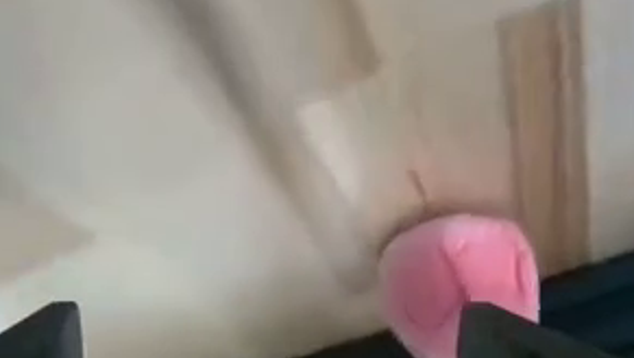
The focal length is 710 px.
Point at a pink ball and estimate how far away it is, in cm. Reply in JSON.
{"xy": [460, 260], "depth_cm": 13.5}
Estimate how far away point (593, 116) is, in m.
0.123
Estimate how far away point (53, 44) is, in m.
0.093
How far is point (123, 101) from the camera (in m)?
0.104
